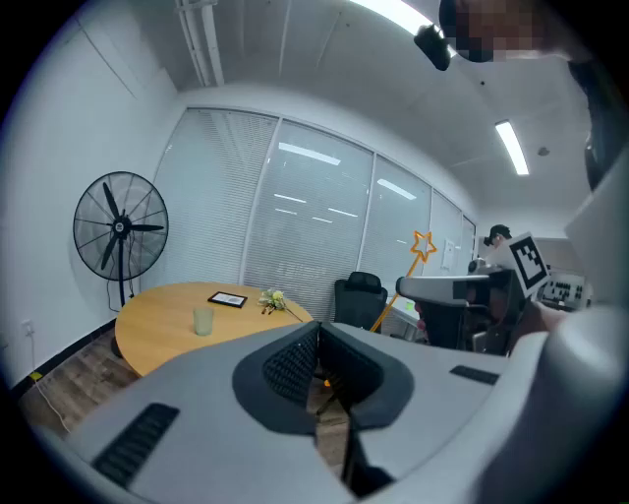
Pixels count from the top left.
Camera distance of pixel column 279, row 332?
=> 9 cm
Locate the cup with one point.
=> column 203, row 322
